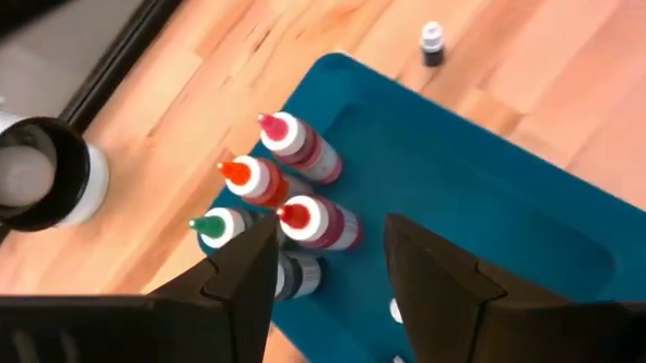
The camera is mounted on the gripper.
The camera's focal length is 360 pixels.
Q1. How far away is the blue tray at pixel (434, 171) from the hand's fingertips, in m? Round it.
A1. Around 0.20 metres

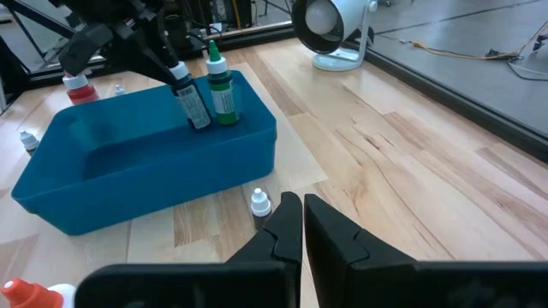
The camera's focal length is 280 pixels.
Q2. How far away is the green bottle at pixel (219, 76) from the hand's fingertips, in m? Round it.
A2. Around 0.31 metres

